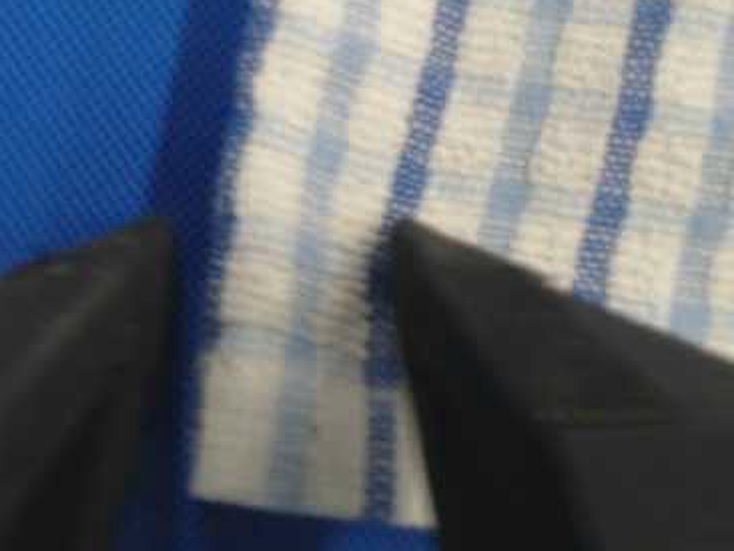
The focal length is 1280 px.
For this image, determine the depth of the spot at (175,347). No need to be exact.
0.16 meters

How far off is the spot at (458,127) from whoever took this picture? No need to be exact.
0.17 meters

Quick one: depth of the spot at (536,157)? No need to be exact.
0.17 meters

Compute the norm of the vector from the spot at (564,267) to the spot at (175,347). No need to be exact.
0.05 meters

Determine whether the spot at (179,475) is positioned at a distance of less than 0.3 meters from the camera.
Yes

